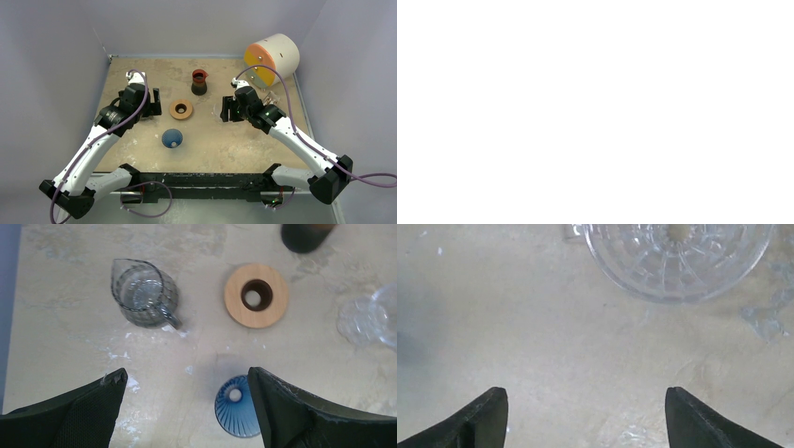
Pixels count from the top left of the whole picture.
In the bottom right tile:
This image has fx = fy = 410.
<question>The spot at (789, 245) is less than 0.2 m from camera, true?
A. Yes B. No</question>
<answer>B</answer>
<question>Can you measure the spot at (685, 287) to the spot at (645, 243)?
A. 0.09 m B. 0.05 m</question>
<answer>B</answer>
<question>How far does the spot at (465, 282) lie from the point of view of this shot?
A. 0.57 m B. 0.14 m C. 0.35 m D. 0.22 m</question>
<answer>C</answer>
<question>What's the straight distance from the spot at (465, 282) over to the spot at (698, 348)?
A. 0.09 m B. 0.14 m C. 0.20 m D. 0.30 m</question>
<answer>C</answer>
<question>Camera-to-spot at (698, 348) range?
A. 0.31 m B. 0.59 m</question>
<answer>A</answer>
